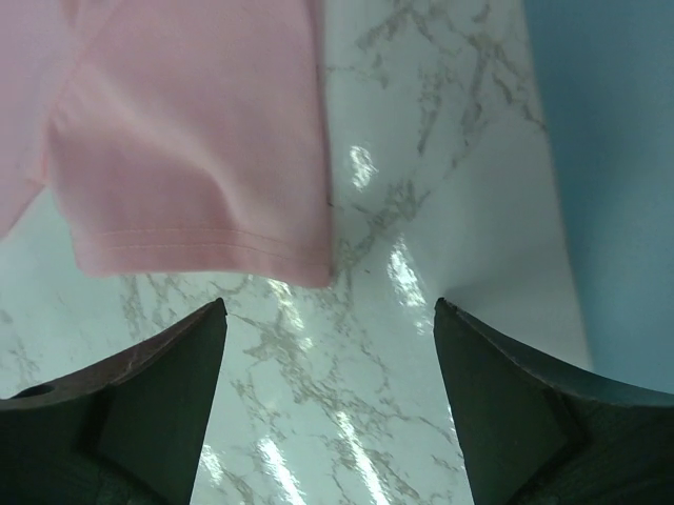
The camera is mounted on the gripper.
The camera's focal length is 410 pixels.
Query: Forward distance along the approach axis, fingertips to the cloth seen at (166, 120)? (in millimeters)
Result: 72 millimeters
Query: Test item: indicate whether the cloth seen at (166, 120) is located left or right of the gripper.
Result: left
